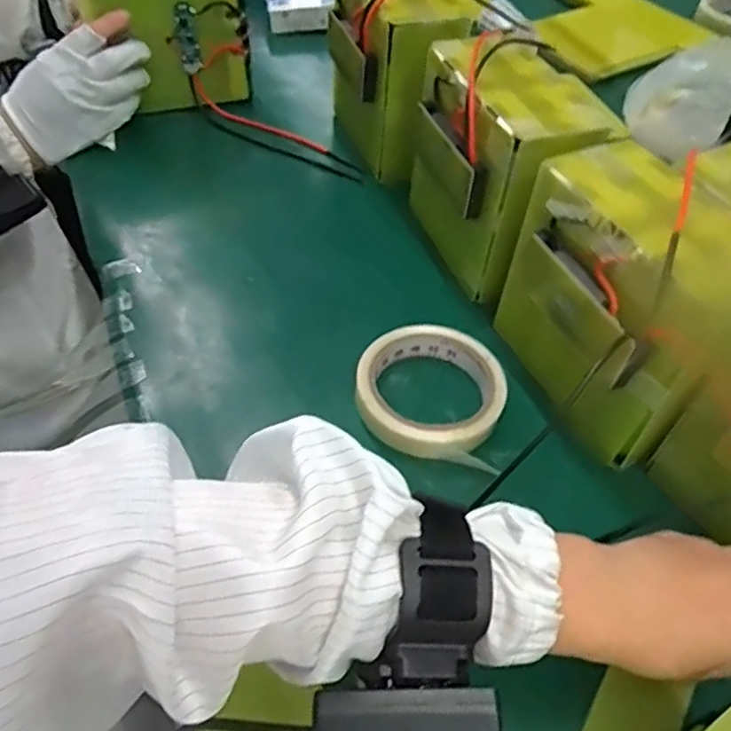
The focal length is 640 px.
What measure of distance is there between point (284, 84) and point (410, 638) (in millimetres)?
646

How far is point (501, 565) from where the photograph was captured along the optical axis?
0.25 metres

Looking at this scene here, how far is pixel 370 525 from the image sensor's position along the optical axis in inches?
8.89

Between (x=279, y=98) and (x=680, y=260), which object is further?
(x=279, y=98)

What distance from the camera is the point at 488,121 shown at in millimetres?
426

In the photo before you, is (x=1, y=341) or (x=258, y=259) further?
(x=1, y=341)

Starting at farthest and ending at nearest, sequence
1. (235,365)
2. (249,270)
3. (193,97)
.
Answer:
(193,97)
(249,270)
(235,365)

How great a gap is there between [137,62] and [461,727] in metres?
0.60

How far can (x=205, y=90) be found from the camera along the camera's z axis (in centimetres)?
67.0

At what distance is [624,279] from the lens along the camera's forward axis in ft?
1.13

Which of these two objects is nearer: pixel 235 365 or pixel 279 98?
pixel 235 365

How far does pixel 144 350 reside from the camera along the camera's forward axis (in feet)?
1.52

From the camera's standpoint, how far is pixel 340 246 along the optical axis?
548 millimetres

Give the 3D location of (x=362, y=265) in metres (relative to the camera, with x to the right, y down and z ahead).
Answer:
(-0.003, -0.082, 0.526)

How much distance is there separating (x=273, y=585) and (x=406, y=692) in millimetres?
78

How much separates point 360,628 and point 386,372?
0.25m

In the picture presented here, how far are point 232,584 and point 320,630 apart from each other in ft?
0.15

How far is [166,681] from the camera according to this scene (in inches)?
8.02

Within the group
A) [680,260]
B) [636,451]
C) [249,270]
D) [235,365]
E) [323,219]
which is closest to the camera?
[680,260]

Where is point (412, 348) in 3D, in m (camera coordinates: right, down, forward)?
(0.034, -0.013, 0.466)

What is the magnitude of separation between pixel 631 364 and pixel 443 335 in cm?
14.2

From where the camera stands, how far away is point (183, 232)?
566mm

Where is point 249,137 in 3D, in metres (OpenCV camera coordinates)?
(-0.124, -0.245, 0.689)
